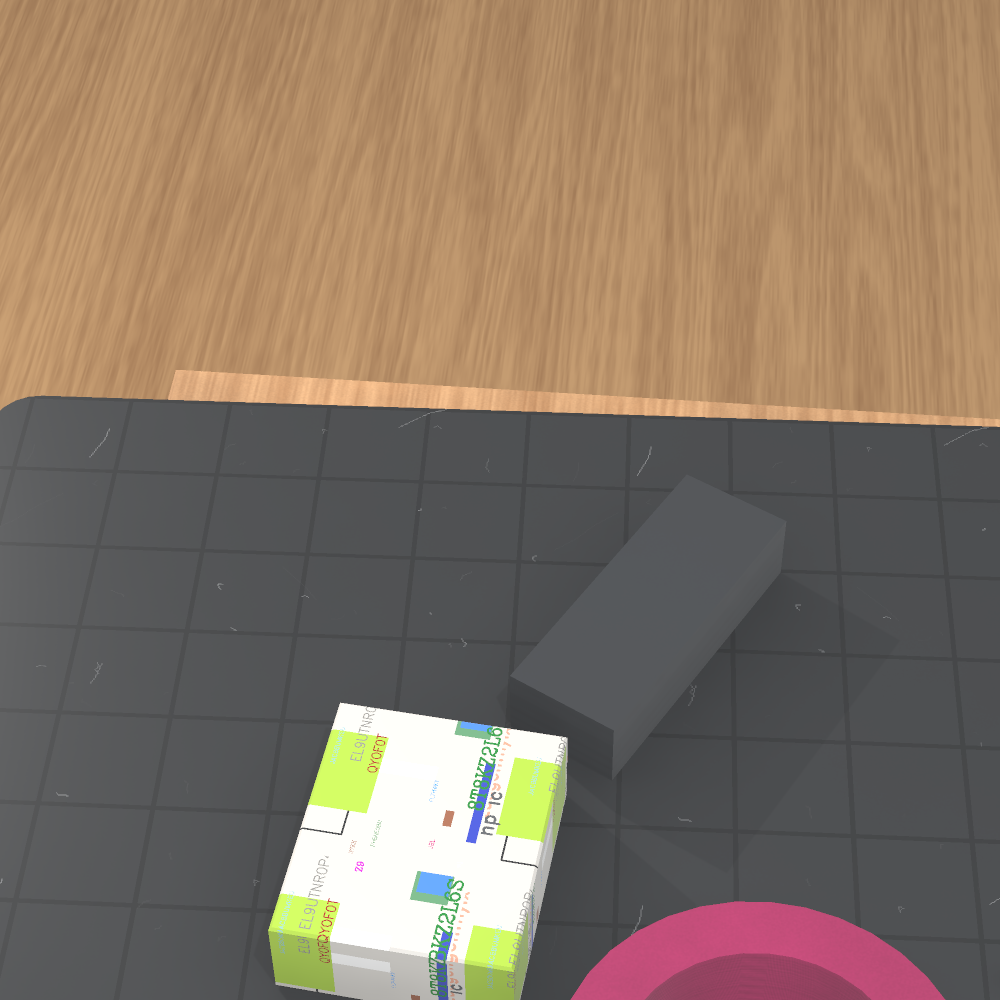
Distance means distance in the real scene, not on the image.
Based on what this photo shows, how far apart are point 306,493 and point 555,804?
0.557ft

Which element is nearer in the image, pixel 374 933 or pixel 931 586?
pixel 374 933

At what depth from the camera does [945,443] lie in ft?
2.741

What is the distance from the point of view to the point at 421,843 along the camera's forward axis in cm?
68.6

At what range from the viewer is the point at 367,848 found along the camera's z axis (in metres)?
0.685

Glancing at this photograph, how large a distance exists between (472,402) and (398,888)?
0.750 feet

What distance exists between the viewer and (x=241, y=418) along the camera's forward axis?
84.7 centimetres

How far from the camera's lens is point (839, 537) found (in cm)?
80.5

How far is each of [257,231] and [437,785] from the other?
1372mm

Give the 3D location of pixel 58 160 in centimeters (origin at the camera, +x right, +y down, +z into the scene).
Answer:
(-38.4, -29.5, 209.1)

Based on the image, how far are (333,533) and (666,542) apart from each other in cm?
11.6

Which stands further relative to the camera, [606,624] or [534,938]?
[606,624]

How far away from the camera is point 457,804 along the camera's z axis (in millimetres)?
695

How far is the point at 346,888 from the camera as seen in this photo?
67.5 centimetres

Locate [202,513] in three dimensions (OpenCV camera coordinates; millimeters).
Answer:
(-101, 5, 816)

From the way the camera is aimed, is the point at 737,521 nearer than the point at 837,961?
No

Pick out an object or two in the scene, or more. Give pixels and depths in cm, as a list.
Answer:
- block (647, 625): 74.7 cm

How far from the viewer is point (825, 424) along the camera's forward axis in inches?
33.16
